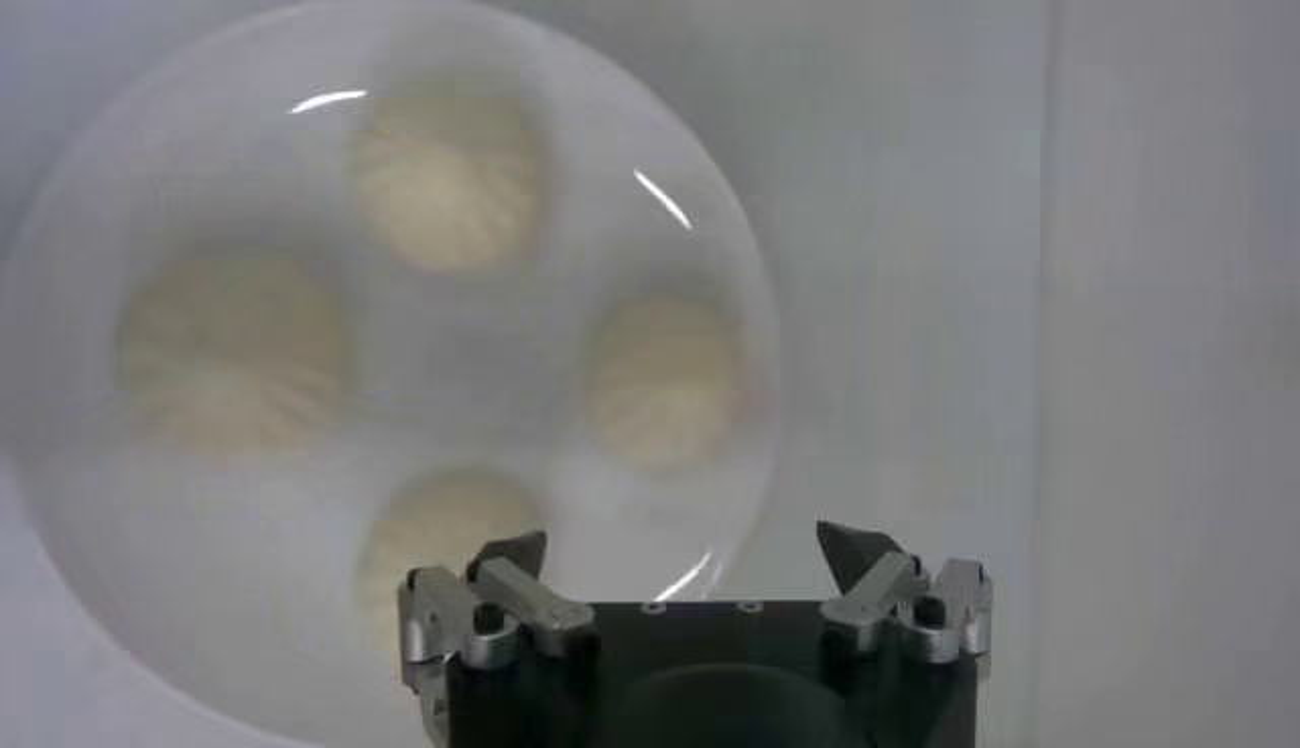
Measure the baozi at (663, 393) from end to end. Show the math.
Physical size ≈ 8.7 cm
Edges: (657, 474), (672, 300)
Size in the image = √((672 − 657)² + (474 − 300)²) = 175 px
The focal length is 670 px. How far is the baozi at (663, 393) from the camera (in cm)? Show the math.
Distance from the camera = focal length × physical size / size in the image = 670 × 8.7 / 175 = 33.3 cm
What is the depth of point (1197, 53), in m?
0.486
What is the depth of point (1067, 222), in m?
0.443
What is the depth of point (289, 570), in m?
0.278
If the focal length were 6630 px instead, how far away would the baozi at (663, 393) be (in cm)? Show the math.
Distance from the camera = focal length × physical size / size in the image = 6630 × 8.7 / 175 = 329.6 cm
